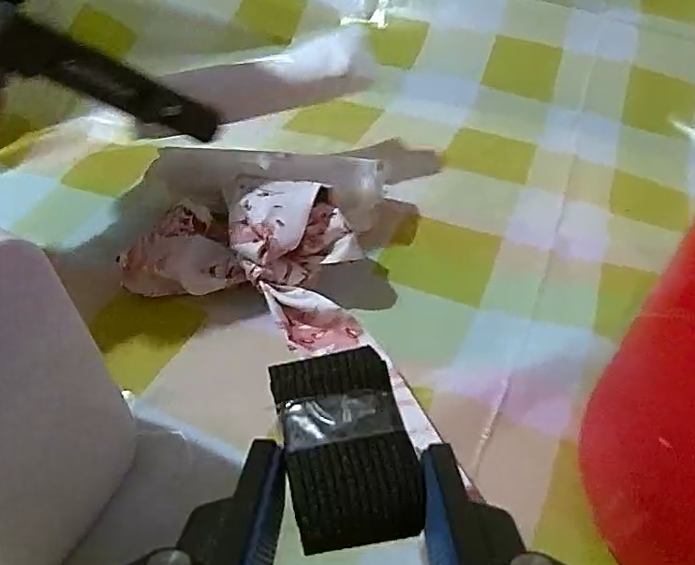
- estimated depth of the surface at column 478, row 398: 230 millimetres.
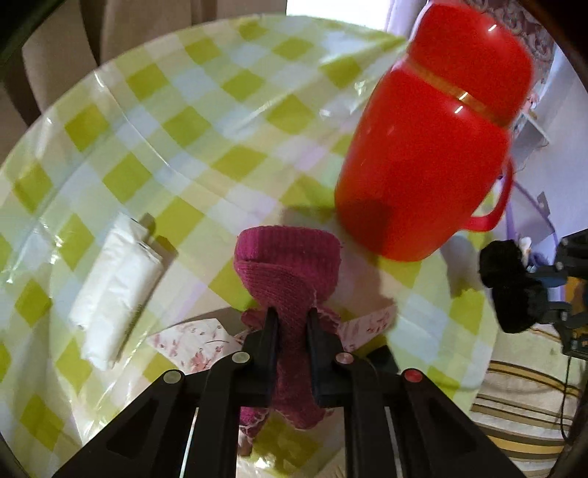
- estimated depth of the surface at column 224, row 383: 61 millimetres.
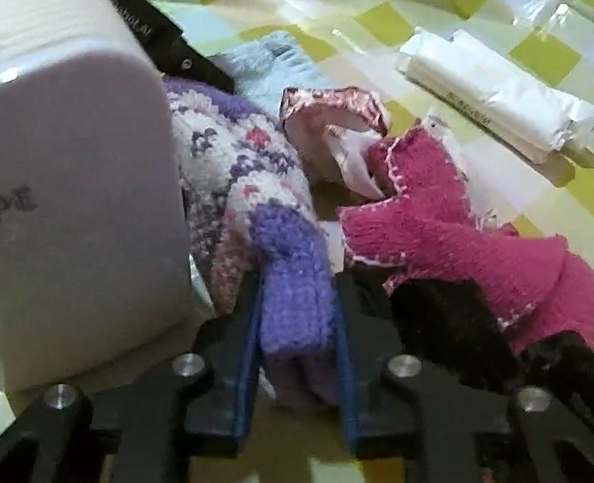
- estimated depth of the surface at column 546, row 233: 215 millimetres.
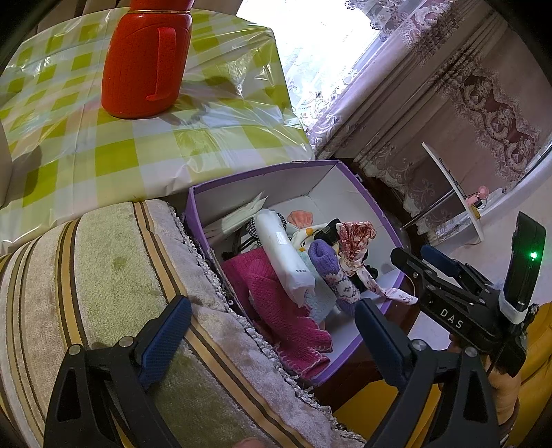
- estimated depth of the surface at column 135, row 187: 189 millimetres.
